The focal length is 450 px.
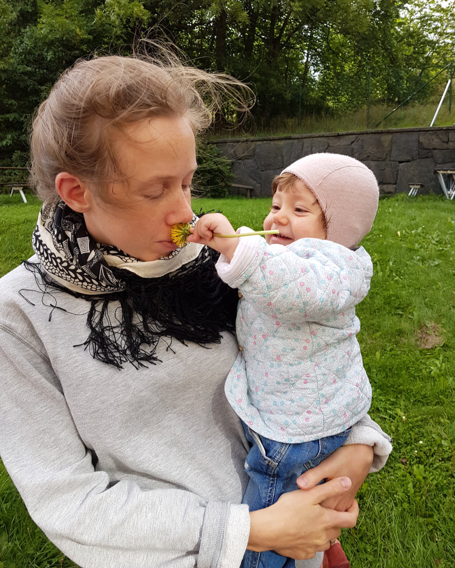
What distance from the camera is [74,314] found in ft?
3.92

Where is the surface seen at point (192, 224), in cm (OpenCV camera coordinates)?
(-10, -18, 133)

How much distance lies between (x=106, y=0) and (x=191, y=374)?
14700 millimetres

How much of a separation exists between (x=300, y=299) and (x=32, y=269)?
0.75 meters

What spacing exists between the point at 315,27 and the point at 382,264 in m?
14.9

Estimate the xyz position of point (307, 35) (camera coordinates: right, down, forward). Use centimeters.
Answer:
(301, -934, 1678)

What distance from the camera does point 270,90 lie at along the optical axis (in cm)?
1472

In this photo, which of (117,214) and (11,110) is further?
(11,110)

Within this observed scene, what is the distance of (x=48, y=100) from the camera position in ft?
4.06

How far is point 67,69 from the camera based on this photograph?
4.07 ft

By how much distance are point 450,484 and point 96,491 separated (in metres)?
2.20

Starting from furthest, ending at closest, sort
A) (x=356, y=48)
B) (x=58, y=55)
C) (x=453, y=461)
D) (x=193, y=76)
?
(x=356, y=48)
(x=58, y=55)
(x=453, y=461)
(x=193, y=76)

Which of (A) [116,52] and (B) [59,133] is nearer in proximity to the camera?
(B) [59,133]

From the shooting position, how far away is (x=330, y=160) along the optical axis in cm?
152

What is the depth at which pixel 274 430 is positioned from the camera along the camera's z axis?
49.6 inches

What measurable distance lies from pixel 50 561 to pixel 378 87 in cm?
1578

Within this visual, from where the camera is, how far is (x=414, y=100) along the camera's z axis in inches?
511

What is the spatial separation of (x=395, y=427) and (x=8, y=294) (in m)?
2.59

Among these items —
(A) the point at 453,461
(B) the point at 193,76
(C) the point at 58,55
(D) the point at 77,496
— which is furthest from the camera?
(C) the point at 58,55

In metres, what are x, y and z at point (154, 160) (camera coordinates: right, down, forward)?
(-0.18, -0.30, 1.08)

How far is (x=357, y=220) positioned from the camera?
4.84ft

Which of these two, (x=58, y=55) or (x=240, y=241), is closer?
(x=240, y=241)

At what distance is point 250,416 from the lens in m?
1.29
